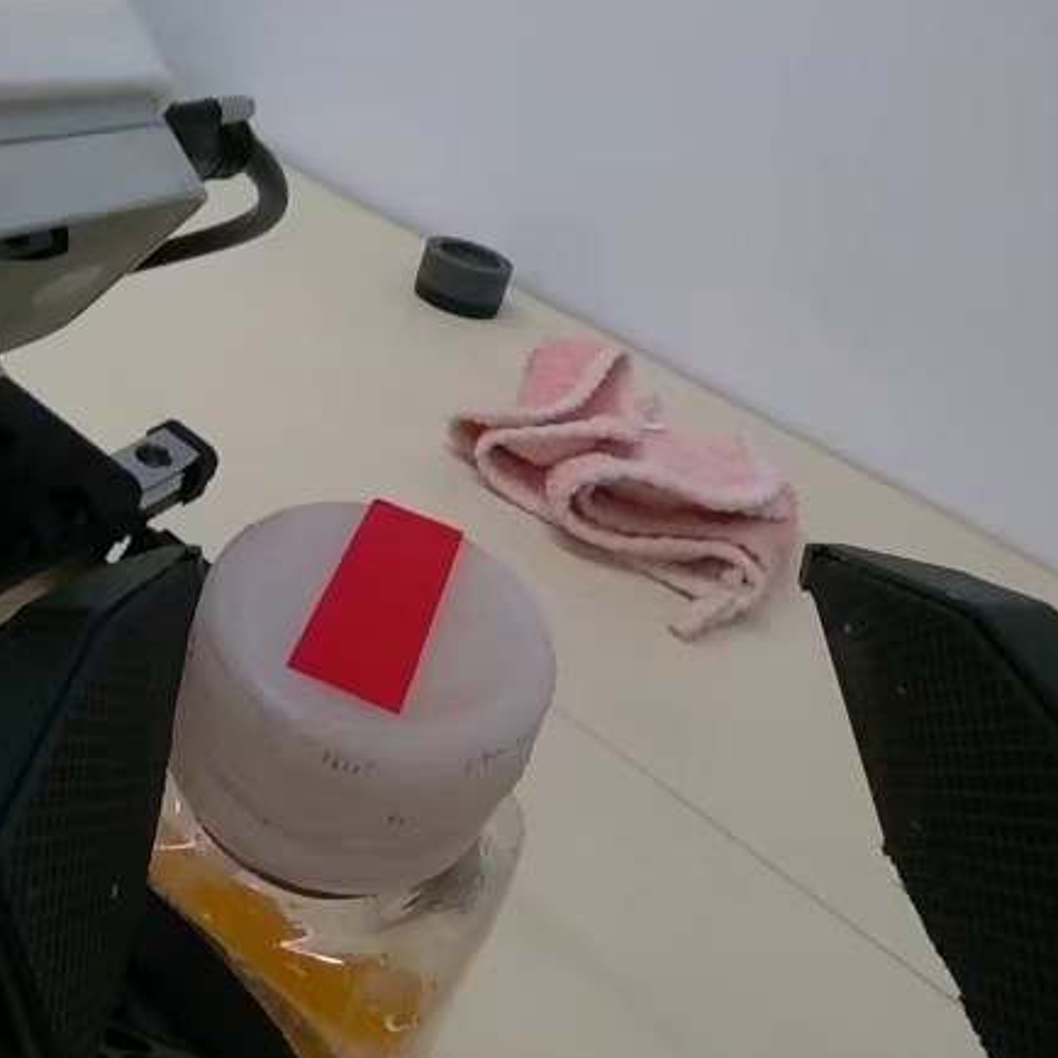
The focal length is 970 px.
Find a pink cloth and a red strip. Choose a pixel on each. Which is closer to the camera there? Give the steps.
Pink cloth: at (688, 508), depth ≈ 46.1 cm
Red strip: at (362, 642), depth ≈ 9.8 cm
Depths: 9.8 < 46.1
Closer: red strip
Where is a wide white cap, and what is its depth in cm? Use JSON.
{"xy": [340, 795], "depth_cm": 9.4}
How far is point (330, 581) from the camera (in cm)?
10.4
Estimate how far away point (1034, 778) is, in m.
0.066
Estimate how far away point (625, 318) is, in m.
0.708
